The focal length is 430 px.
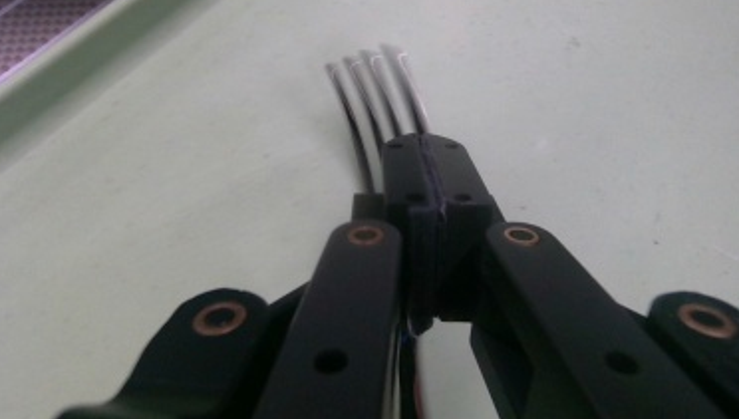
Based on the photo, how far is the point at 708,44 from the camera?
0.153 metres

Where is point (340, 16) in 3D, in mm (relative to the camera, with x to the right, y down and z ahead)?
(-8, -56, 126)

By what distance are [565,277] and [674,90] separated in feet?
0.403

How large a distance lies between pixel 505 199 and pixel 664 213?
60mm

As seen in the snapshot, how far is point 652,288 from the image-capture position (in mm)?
138

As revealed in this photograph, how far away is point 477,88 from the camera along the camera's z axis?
0.132m

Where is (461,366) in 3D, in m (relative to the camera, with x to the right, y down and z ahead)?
(0.027, 0.045, 0.122)

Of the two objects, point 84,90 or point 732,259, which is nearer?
point 84,90

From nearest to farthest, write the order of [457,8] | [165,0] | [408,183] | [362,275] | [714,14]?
[362,275]
[408,183]
[165,0]
[457,8]
[714,14]

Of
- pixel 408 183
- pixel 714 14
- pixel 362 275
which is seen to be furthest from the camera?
pixel 714 14

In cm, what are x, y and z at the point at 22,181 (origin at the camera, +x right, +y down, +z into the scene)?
(-8.2, -0.7, 10.5)

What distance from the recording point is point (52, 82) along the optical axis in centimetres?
10.3

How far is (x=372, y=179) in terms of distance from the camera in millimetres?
123

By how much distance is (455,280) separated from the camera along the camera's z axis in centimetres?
8.7

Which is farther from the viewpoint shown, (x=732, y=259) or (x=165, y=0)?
(x=732, y=259)

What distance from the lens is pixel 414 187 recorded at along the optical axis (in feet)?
0.289

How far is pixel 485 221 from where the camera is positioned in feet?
0.276

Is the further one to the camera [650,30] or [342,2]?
[650,30]

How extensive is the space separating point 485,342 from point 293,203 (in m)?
0.062

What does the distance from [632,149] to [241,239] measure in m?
0.129

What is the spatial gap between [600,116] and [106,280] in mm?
153

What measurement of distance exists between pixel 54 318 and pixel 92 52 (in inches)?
2.50

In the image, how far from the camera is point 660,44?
0.149 m
